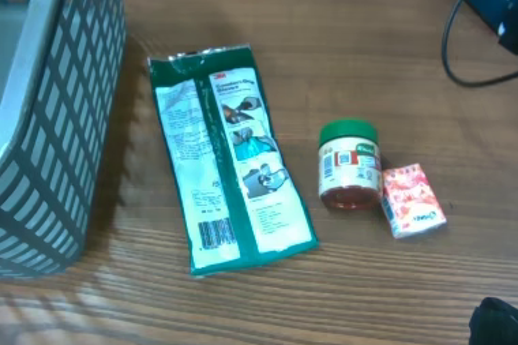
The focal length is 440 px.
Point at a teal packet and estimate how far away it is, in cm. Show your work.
Pixel: (244, 210)
Opposite edges: (173, 169), (277, 147)
Apparent size = sqrt((277 - 173)^2 + (169 - 147)^2) = 106 px
Real size ≈ 12.3 cm
Depth = focal length * real size / apparent size = 440 * 12.3 / 106 = 51.1 cm
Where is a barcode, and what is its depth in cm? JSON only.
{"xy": [217, 232], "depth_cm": 47.3}
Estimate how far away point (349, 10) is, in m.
0.648
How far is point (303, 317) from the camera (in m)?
0.453
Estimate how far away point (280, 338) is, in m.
0.443
